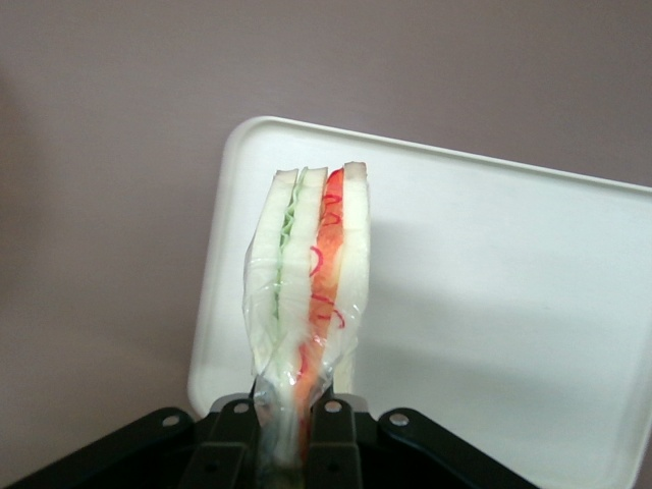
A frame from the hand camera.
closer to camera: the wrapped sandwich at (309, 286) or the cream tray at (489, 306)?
the wrapped sandwich

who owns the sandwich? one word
Unknown

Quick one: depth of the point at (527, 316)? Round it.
32 cm

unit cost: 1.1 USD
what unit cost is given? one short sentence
The unit cost is 1.1 USD.

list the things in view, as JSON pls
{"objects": ["sandwich in clear wrap", "white tray", "black gripper", "plain greyish-brown surface"]}

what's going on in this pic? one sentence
A black gripper is holding a plastic-wrapped sandwich over a white tray on a plain greyish-brown surface.

